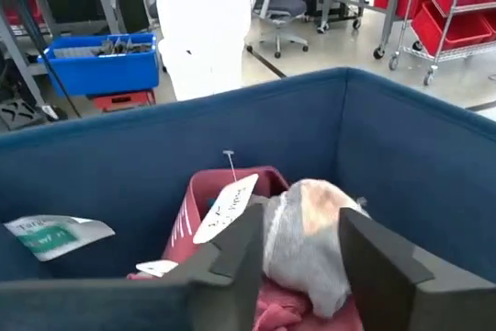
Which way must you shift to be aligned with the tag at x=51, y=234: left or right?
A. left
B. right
A.
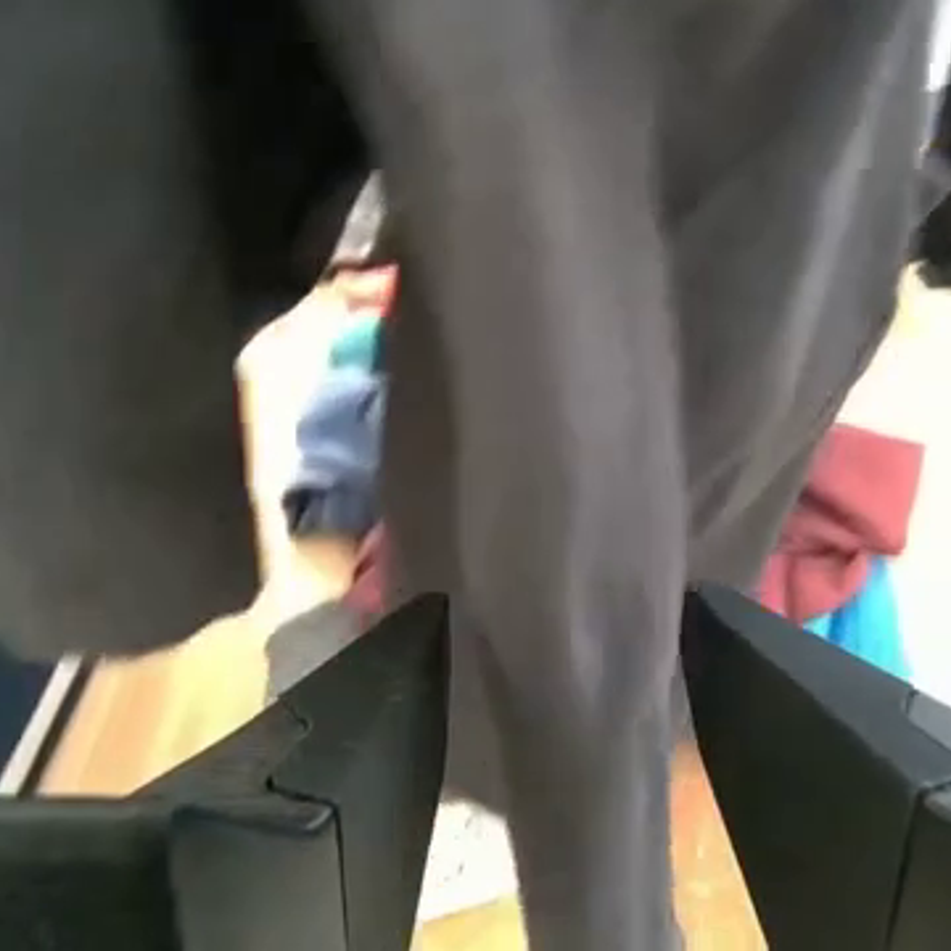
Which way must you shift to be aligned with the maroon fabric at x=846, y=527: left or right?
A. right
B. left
A.
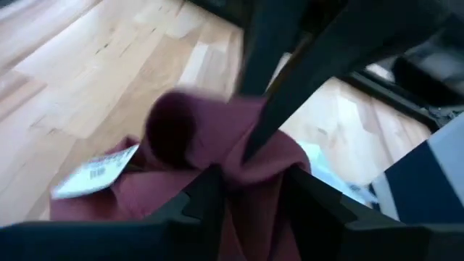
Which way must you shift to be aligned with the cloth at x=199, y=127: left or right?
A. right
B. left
B.
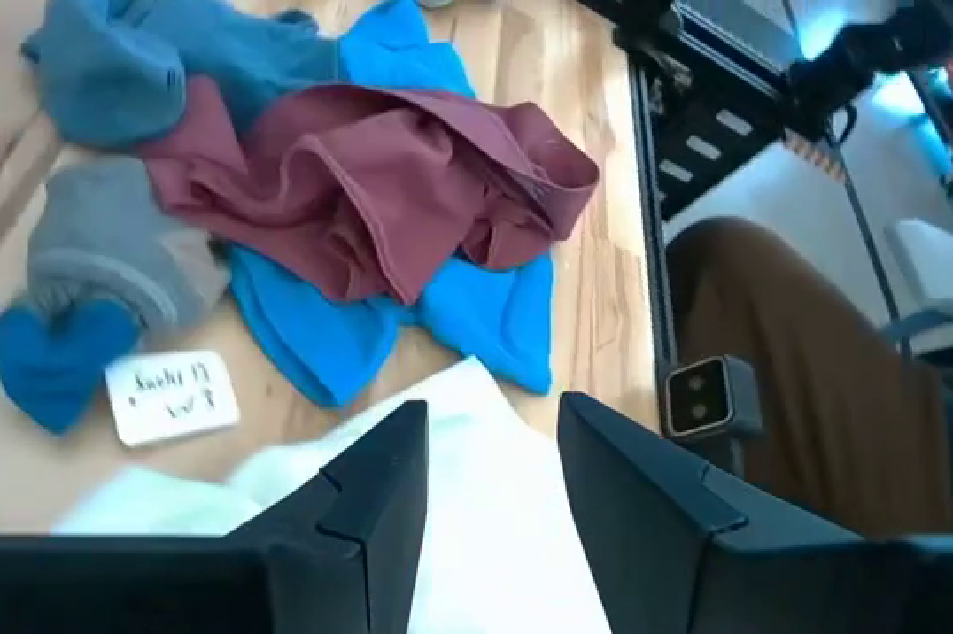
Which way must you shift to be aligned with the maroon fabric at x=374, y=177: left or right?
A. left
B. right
A.
